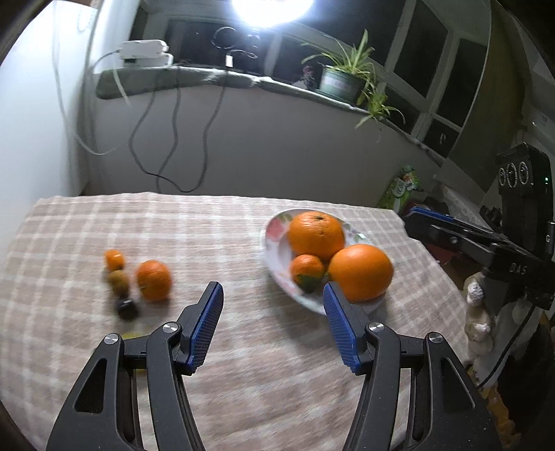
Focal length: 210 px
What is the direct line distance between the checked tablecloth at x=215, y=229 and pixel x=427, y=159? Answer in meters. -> 1.098 m.
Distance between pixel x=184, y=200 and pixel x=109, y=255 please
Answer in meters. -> 0.156 m.
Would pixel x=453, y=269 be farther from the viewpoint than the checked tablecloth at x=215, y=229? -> Yes.
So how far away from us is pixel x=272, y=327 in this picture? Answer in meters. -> 0.203 m.
